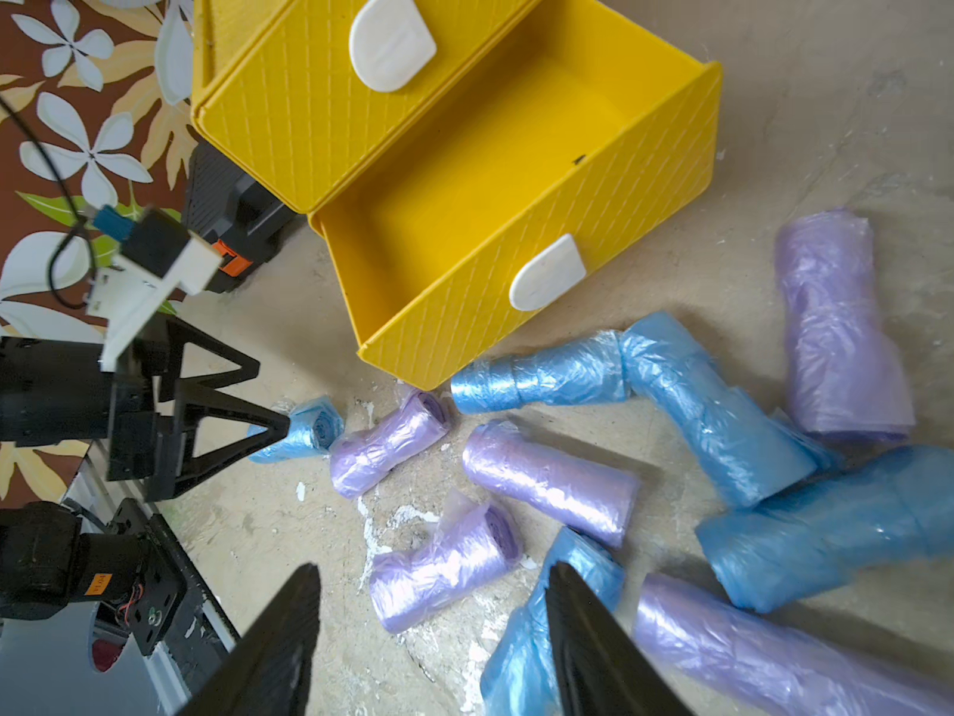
1. For alignment with the lilac roll at <585, 493>, is a rightward move of the end effector required?
Options: No | Yes
Yes
2. lateral/vertical alignment correction for the drawer at <570, 138>
Options: 8.6 centimeters left / 9.0 centimeters up | 8.6 centimeters right / 9.0 centimeters up | 8.6 centimeters left / 9.0 centimeters down | 8.6 centimeters right / 9.0 centimeters down
8.6 centimeters right / 9.0 centimeters up
3. In the direction the fingers point, how far is the blue roll at <832, 535> ahead of the jaws?
Options: 5.7 centimeters | 12.0 centimeters | 8.2 centimeters | 17.4 centimeters
5.7 centimeters
4. left or right of the jaws: the blue roll at <832, 535>
Options: right | left
right
5. Where along the depth axis is the lilac roll at <585, 493>, counting from the camera?
Options: 32.7 centimeters | 15.5 centimeters | 22.5 centimeters | 47.4 centimeters
22.5 centimeters
6. How far must I push the gripper forward so the fingertips line up with the drawer at <570, 138>?
Options: 103.9 centimeters | 22.3 centimeters | 224.2 centimeters | 48.2 centimeters
22.3 centimeters
